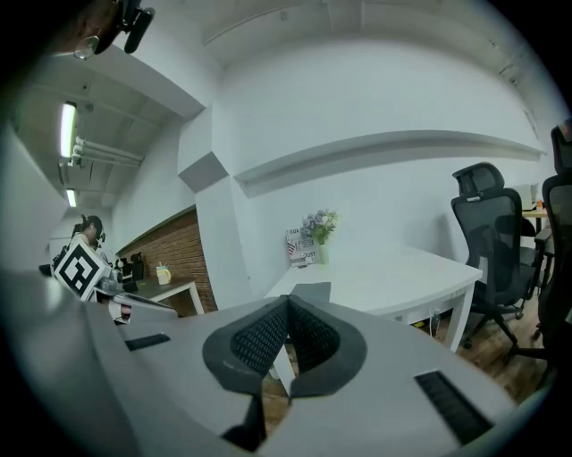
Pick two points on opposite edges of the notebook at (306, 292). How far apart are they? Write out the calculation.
Real size ≈ 15.0 cm
Endpoints: (290, 292), (330, 292)
Size in the image = 330 - 290 = 40 px
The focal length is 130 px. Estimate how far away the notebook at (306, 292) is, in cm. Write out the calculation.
Distance = focal length · real size / size in the image = 130 · 15.0 / 40 = 48.8 cm
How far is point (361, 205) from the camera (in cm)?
82.6
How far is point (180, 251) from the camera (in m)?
1.349
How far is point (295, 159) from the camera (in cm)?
85.4
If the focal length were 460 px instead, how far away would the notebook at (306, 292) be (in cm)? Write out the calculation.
Distance = focal length · real size / size in the image = 460 · 15.0 / 40 = 172.5 cm
